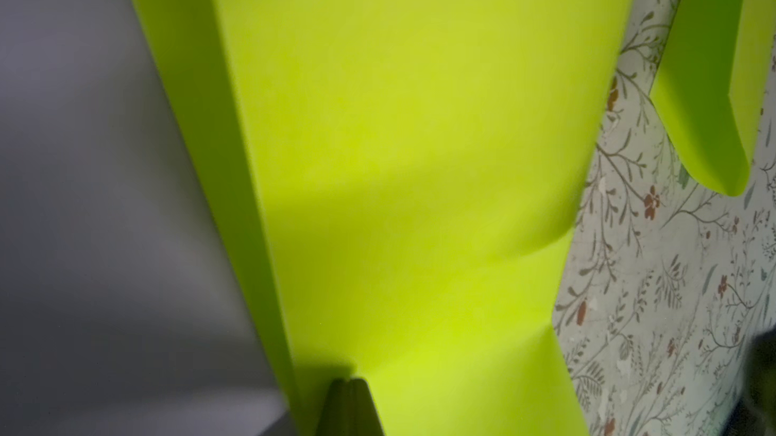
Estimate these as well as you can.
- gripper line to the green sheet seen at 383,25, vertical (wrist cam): 8cm up
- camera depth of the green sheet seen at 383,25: 6cm
